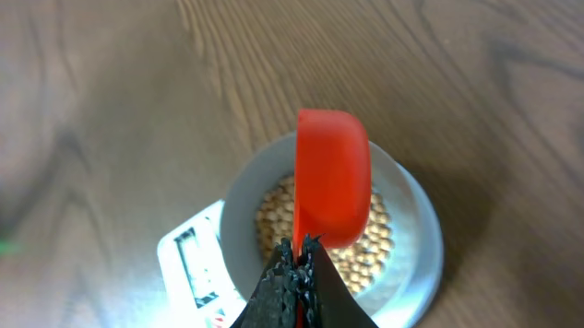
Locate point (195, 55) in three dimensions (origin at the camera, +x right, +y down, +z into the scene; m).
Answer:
(-0.123, -0.138, 0.378)

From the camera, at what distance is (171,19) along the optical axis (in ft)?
1.373

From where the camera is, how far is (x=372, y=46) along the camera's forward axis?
0.309 meters

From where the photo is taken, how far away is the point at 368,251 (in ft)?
0.646

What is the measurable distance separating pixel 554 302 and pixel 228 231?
0.219m

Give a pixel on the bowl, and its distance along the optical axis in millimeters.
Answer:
[417,241], 155 millimeters

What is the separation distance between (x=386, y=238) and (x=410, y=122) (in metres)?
0.122

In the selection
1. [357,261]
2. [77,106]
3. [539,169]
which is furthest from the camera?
[77,106]

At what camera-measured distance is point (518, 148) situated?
9.35 inches

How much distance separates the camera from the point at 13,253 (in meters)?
0.340

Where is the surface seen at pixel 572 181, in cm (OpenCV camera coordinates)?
(20.6, 1.3, 22.0)

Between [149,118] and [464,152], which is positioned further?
[149,118]

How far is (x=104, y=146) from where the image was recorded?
0.363 m

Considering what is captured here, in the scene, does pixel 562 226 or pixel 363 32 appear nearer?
pixel 562 226

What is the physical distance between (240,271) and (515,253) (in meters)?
0.193

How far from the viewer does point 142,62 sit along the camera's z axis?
40.2 cm

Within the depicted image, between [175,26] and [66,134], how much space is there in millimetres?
205

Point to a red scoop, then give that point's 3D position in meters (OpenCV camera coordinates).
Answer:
(334,177), at (0.017, 0.005, 0.119)

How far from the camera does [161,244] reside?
0.899 ft
